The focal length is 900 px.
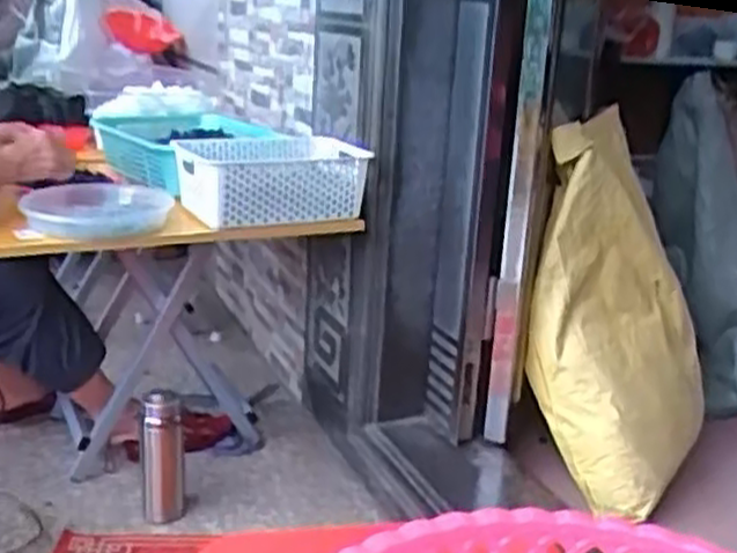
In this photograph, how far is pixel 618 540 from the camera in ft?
1.623

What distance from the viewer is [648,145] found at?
238.4 centimetres

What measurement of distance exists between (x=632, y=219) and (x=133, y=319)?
3.904 feet

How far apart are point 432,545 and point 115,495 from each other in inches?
47.88

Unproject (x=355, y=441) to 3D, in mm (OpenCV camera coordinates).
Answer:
(-25, 318, 1735)

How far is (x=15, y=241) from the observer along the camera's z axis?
4.116ft

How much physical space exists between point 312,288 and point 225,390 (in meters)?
0.276

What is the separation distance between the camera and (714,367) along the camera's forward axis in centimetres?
205.3

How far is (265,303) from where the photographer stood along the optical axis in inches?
90.26

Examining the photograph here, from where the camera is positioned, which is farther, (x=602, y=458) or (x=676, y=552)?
(x=602, y=458)

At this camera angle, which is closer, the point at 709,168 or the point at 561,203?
the point at 561,203

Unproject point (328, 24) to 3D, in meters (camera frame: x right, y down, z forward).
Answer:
(-0.078, -0.485, 1.732)

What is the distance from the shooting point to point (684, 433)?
5.317 feet

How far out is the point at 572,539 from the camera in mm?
496

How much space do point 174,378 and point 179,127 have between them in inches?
23.94

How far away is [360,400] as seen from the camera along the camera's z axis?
1.775 m

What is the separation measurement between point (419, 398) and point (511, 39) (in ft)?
2.290

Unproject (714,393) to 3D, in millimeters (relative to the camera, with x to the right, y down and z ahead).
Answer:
(769, 261, 2017)

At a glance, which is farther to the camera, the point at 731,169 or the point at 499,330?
the point at 731,169

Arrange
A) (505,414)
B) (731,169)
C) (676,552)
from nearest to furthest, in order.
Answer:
(676,552), (505,414), (731,169)

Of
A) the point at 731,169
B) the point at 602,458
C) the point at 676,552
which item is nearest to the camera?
the point at 676,552

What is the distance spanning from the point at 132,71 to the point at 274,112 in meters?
0.457

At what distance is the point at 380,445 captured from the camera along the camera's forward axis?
172.4cm
